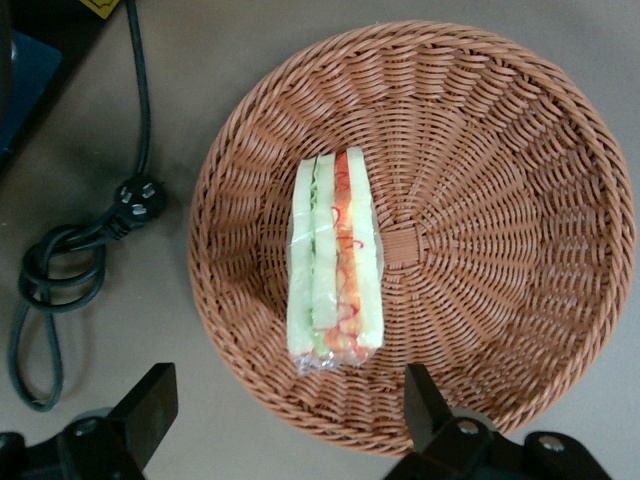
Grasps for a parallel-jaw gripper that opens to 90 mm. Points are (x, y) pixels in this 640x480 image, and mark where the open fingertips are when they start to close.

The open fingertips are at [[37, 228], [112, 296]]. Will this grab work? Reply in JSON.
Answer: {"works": true}

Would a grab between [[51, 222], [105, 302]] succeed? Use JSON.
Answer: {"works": true}

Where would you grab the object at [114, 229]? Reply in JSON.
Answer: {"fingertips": [[65, 208], [124, 259]]}

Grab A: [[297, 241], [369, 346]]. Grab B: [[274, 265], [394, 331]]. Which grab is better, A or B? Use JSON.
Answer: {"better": "B", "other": "slips"}

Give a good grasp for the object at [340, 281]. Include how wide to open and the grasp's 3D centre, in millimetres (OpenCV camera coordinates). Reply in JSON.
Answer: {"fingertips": [[278, 294], [391, 285]], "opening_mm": 63, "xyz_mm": [6, 25, 217]}

